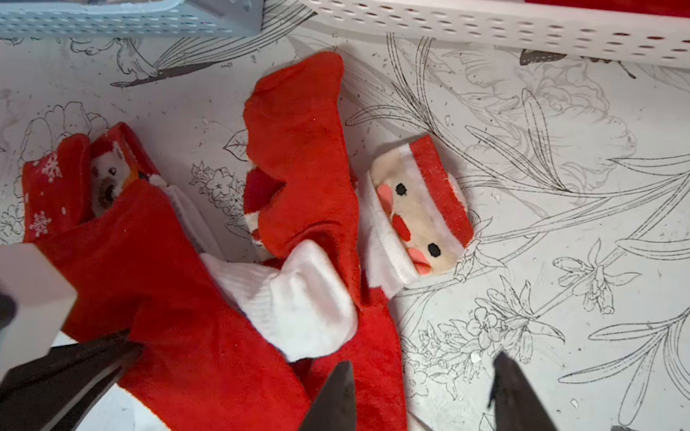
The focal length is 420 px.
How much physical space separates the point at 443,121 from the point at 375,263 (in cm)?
9.3

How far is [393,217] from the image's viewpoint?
25.0cm

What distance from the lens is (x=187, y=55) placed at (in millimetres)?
339

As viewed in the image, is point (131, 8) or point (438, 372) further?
point (438, 372)

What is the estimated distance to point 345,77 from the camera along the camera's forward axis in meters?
0.287

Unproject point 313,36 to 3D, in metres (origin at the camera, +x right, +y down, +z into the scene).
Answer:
(-0.021, -0.118, 0.294)

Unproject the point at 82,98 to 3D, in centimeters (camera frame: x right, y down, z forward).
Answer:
(-21.0, -9.3, 38.2)

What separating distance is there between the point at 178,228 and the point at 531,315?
22.8 centimetres

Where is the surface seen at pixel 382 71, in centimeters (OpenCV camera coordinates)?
(2.6, -9.1, 27.6)

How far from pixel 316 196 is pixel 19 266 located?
126 mm

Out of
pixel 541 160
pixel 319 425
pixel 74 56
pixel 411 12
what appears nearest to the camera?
pixel 319 425

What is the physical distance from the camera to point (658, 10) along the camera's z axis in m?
0.187

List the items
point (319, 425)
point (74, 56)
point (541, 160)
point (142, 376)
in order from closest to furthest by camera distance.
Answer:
point (319, 425) < point (541, 160) < point (142, 376) < point (74, 56)

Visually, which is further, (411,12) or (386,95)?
(386,95)

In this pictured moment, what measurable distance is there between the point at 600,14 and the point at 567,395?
0.654ft

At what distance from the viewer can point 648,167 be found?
21.5 cm

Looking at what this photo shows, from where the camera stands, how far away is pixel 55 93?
39.4cm

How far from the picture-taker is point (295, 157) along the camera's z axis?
0.835 feet

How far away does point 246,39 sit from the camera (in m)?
0.316

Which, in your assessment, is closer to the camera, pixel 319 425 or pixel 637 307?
pixel 319 425

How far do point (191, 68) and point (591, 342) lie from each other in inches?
12.90

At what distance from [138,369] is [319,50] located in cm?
21.3

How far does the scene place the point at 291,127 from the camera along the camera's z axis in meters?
0.266
